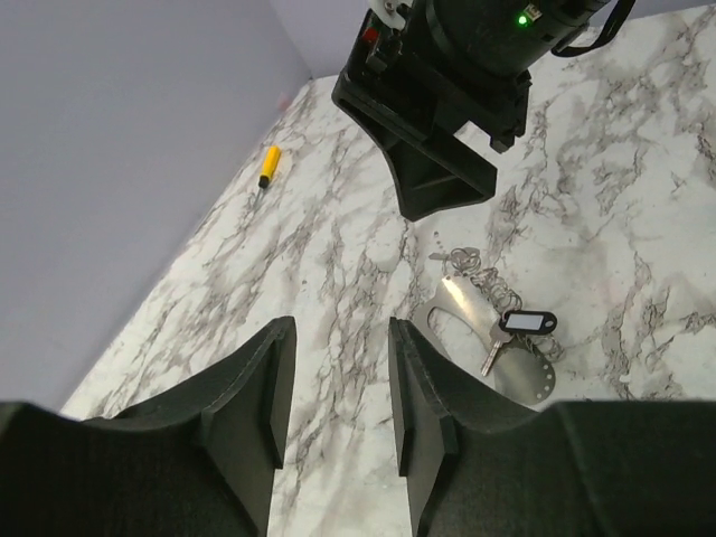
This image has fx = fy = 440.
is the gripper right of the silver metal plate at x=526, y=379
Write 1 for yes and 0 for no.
0
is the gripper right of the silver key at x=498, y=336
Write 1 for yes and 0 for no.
0
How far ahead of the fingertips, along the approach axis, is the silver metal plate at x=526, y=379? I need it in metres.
approx. 0.078 metres
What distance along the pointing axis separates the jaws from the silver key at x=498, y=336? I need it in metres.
approx. 0.121 metres
